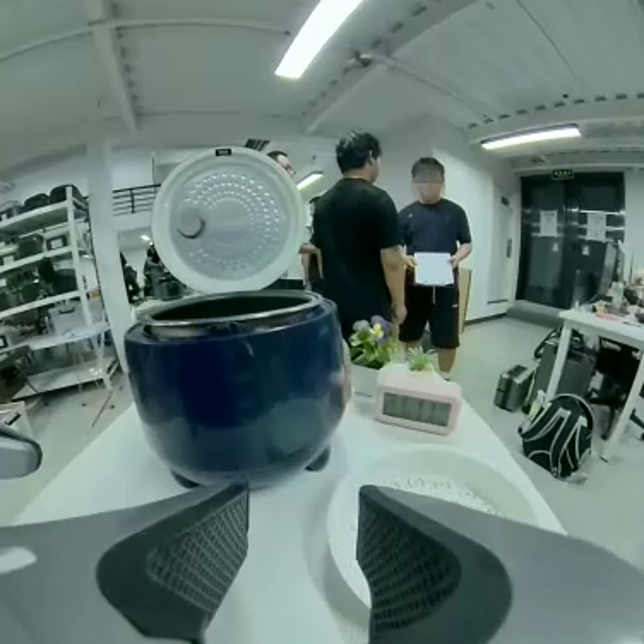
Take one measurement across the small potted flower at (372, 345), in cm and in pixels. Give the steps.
Real size ≈ 14.8 cm
Endpoints: (372, 317), (372, 394)
Size in the image = 394 - 317 = 77 px
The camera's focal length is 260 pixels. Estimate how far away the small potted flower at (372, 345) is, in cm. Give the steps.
Depth = focal length · real size / size in the image = 260 · 14.8 / 77 = 50.0 cm
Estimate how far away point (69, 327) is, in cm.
200.4
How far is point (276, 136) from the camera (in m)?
2.570
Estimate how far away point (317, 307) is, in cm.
29.0
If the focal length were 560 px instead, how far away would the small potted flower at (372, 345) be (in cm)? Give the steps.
Depth = focal length · real size / size in the image = 560 · 14.8 / 77 = 107.6 cm
